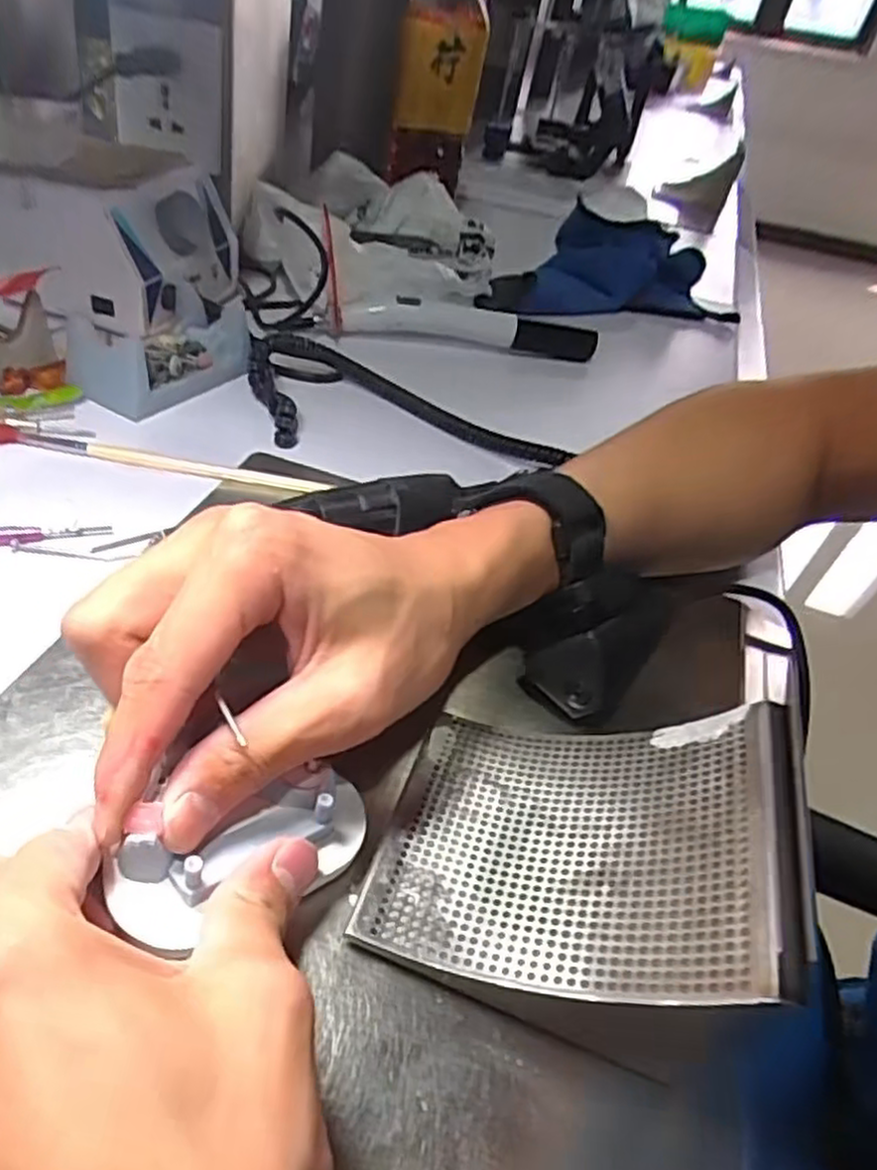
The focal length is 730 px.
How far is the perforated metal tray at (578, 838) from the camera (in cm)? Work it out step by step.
Edges: (348, 921), (807, 921)
Physical span ≈ 13.7 cm
Apparent span = 807 − 348 = 459 px
Depth = focal length × physical span ÷ apparent span = 730 × 13.7 ÷ 459 = 21.8 cm
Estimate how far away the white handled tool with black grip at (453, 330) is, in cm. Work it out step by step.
Edges: (343, 311), (597, 343)
Physical span ≈ 18.7 cm
Apparent span = √((597 − 343)² + (343 − 311)²) = 256 px
Depth = focal length × physical span ÷ apparent span = 730 × 18.7 ÷ 256 = 53.3 cm
